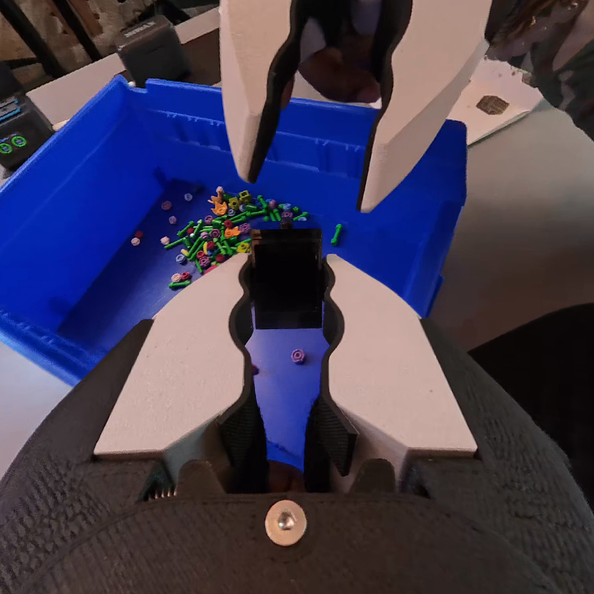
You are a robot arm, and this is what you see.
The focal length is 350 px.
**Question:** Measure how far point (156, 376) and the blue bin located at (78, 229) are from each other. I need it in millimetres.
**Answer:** 276 mm.

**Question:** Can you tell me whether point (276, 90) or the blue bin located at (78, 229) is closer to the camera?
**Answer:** Point (276, 90).

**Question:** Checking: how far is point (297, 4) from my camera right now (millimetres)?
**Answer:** 101 mm.

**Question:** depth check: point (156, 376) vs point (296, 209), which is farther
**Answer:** Point (296, 209).

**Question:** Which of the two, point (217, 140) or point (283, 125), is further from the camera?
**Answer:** Point (217, 140).

